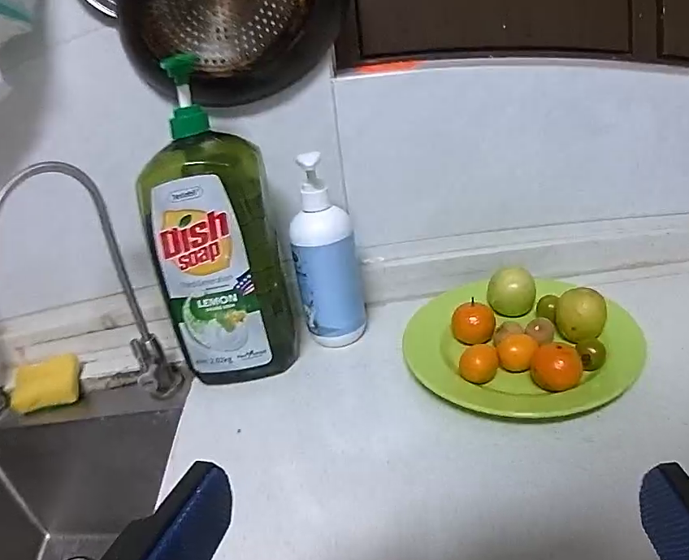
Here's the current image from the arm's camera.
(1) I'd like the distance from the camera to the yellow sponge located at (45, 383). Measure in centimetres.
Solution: 50.4 cm
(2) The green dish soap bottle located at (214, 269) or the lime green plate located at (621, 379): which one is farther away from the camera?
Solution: the green dish soap bottle
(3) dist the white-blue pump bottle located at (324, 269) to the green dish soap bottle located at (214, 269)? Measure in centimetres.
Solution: 10.1 cm
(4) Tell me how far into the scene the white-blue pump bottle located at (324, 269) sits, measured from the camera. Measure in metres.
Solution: 0.455 m
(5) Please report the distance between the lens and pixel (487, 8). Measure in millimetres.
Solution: 502 mm
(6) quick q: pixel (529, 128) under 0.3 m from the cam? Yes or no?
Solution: no
